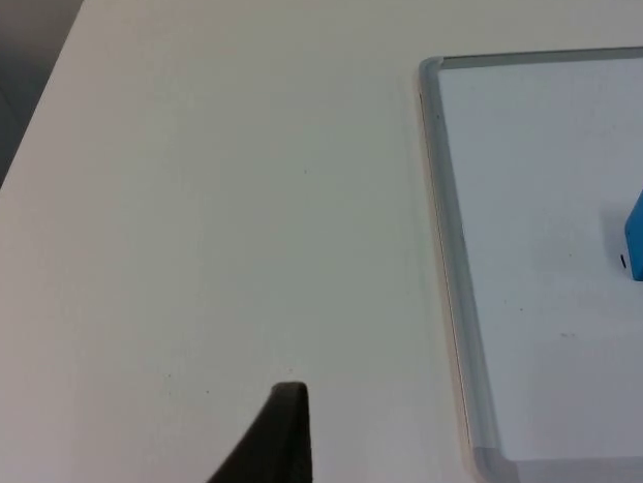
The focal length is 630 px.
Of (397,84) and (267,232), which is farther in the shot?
(397,84)

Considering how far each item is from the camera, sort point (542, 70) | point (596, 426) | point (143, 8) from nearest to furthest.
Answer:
point (596, 426), point (542, 70), point (143, 8)

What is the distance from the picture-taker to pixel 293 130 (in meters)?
0.555

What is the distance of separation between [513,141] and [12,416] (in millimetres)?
422

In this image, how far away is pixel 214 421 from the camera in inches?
15.52

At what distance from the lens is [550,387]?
39.4 cm

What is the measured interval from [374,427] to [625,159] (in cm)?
29.9

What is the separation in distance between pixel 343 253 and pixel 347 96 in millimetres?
179

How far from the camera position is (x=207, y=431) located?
39.0 centimetres

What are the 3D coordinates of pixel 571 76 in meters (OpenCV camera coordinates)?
(0.223, -0.148, 0.574)

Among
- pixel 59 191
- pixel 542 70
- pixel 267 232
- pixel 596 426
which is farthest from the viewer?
pixel 542 70

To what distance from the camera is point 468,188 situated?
0.499 meters

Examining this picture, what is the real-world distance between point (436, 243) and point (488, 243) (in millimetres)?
37

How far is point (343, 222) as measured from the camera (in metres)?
0.487

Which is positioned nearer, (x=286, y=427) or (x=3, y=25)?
(x=286, y=427)

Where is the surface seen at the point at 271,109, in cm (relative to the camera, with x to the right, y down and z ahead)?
(-4.5, -11.9, 57.4)

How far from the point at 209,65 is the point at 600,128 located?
35.9 cm

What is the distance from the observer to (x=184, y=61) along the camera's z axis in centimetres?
62.7

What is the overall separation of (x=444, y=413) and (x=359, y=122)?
0.890 ft

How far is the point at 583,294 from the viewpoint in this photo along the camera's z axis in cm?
43.3

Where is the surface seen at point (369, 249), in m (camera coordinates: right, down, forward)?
(0.036, 0.006, 0.470)

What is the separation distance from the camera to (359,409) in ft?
1.291

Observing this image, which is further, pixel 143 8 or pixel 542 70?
pixel 143 8
